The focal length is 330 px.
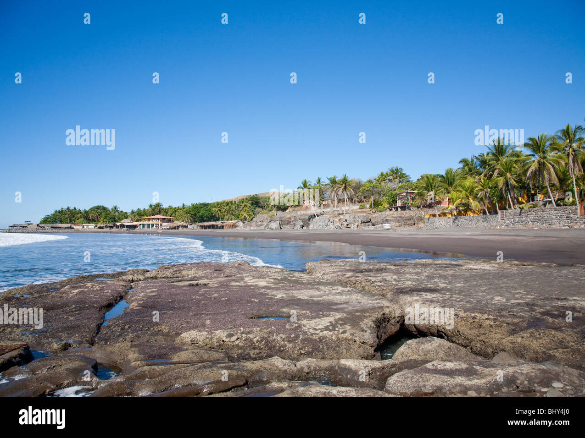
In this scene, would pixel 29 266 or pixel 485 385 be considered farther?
pixel 29 266

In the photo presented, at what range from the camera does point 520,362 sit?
382 centimetres

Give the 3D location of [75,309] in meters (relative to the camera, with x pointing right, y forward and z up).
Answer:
(-4.83, 7.28, -2.02)

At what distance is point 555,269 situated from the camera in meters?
9.79

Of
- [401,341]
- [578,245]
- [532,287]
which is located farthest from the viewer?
[578,245]

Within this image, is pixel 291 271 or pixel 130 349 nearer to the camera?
pixel 130 349

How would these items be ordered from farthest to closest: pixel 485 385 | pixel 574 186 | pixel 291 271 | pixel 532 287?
pixel 574 186
pixel 291 271
pixel 532 287
pixel 485 385

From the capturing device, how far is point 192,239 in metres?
51.8

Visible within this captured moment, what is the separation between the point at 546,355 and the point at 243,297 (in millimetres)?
5614

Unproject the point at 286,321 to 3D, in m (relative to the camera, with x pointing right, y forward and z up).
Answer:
(-0.11, 5.77, -1.82)

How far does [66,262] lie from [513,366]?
22.1 meters

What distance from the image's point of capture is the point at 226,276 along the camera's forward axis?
10.8 metres

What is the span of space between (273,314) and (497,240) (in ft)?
73.0

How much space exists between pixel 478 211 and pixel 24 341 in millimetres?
51935

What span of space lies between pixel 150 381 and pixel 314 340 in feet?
7.83

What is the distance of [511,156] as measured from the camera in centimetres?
4442

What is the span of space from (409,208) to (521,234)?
40.1m

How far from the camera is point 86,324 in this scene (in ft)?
20.6

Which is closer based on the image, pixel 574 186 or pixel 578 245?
pixel 578 245

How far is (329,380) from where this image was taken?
3.87m

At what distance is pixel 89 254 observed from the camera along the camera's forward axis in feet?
81.1

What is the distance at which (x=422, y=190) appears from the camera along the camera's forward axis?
6010 cm
